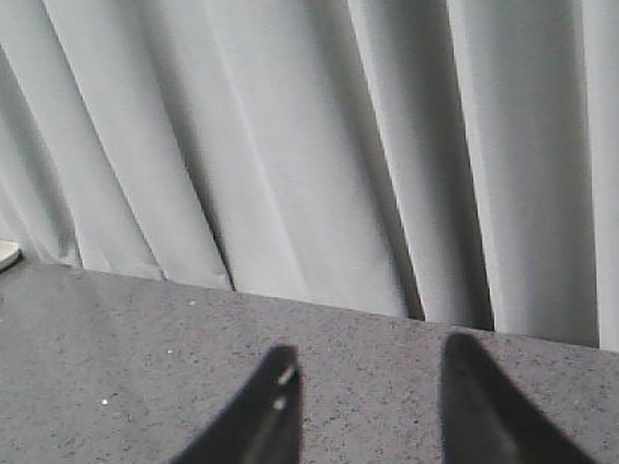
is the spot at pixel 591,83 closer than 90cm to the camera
Yes
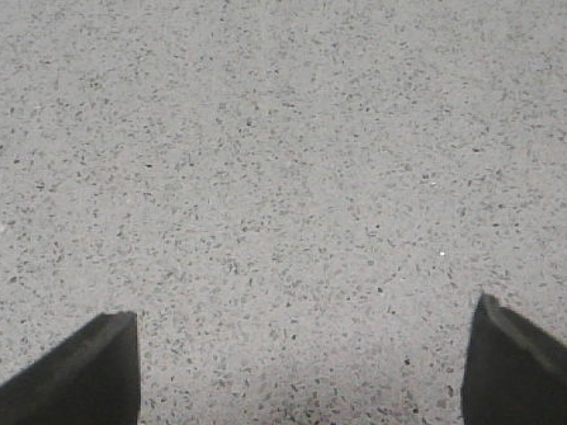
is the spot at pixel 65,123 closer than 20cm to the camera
No
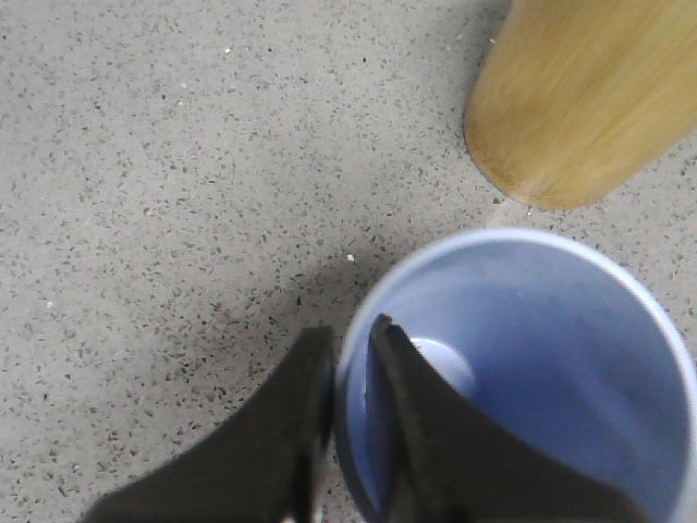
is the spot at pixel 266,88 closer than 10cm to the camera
No
